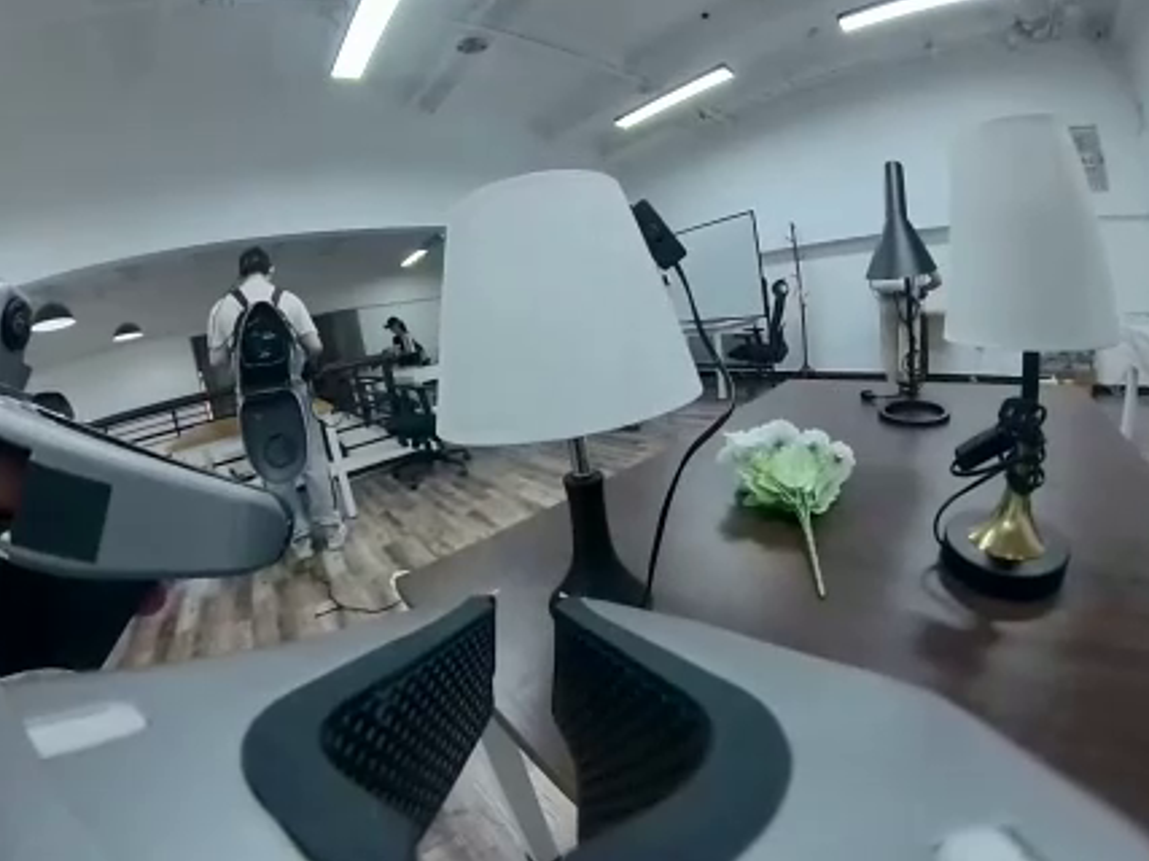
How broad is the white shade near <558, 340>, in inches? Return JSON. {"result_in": 6.2}
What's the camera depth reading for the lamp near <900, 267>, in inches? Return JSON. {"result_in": 22.9}
